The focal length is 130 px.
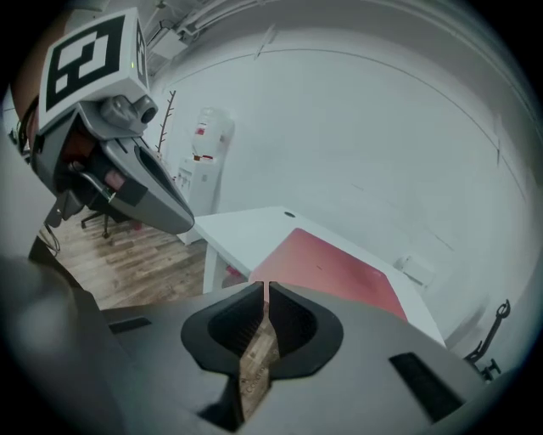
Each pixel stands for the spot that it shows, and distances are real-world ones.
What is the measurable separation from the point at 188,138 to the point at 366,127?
1.815 m

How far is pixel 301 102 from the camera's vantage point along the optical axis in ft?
2.354

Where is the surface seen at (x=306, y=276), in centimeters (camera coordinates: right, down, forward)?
(8.2, 13.6, 27.0)

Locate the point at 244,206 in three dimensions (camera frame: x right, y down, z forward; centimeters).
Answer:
(-21.7, -9.1, 105.6)

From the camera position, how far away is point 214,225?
0.328 metres

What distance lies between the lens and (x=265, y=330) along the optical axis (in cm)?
72.3

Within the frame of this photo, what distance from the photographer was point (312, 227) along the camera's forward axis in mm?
627

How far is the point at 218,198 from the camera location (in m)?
1.173

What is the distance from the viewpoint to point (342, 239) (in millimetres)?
629

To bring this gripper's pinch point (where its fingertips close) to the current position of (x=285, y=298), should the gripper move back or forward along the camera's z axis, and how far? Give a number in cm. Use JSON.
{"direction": "back", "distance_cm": 2.3}

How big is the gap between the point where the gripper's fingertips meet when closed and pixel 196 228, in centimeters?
26.8

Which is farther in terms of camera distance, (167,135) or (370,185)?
(167,135)

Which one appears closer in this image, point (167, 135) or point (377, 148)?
point (377, 148)

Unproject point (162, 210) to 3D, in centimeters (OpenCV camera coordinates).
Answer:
(-8.5, -0.5, 8.3)

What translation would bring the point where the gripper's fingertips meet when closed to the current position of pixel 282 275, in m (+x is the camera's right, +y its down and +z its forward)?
(0.033, 0.069, 0.144)

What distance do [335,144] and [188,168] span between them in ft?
3.615

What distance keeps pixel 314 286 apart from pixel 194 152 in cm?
117.4

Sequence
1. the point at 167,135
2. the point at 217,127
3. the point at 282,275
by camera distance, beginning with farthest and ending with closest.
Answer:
the point at 167,135 > the point at 217,127 > the point at 282,275

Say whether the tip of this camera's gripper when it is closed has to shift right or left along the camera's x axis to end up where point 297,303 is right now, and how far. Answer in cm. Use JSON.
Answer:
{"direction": "right", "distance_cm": 2.4}

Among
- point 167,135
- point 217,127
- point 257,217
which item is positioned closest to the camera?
point 257,217

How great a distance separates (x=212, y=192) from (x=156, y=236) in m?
0.778

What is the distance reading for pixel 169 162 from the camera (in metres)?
1.558

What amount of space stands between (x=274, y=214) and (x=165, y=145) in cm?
231.7

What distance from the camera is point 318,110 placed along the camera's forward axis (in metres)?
0.686

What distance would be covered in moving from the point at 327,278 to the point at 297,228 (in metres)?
0.266

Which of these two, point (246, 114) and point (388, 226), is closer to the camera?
point (388, 226)

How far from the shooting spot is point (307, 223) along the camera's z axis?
66.0 cm
